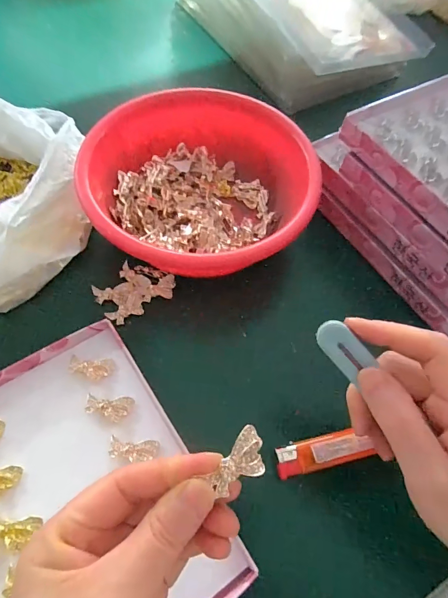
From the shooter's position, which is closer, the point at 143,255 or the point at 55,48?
the point at 143,255

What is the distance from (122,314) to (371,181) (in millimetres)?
232

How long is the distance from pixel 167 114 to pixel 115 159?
66 mm

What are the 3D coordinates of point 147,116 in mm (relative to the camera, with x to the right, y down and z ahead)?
(-70, -167, 344)

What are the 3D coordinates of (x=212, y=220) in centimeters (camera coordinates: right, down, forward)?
(-1.1, -7.1, 34.2)

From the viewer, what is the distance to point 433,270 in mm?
297

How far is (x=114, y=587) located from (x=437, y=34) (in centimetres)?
77.2

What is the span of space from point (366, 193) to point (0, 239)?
29.2 cm

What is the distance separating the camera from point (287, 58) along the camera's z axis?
0.40 meters

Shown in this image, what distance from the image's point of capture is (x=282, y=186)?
354 millimetres

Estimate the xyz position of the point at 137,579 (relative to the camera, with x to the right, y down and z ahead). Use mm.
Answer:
(-33, 106, 142)

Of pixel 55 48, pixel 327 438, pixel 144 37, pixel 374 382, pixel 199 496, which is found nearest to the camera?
pixel 199 496

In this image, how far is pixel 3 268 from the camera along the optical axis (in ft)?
0.92

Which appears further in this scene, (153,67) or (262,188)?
(153,67)

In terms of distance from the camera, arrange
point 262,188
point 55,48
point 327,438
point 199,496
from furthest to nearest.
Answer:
1. point 55,48
2. point 262,188
3. point 327,438
4. point 199,496

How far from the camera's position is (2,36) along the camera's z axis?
0.56m

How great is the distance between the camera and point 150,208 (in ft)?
1.15

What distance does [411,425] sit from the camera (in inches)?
7.14

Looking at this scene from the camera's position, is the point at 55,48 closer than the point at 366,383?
No

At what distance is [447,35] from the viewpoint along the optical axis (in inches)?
22.79

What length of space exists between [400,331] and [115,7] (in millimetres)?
745

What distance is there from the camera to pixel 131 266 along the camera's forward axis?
324mm

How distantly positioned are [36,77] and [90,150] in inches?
17.80
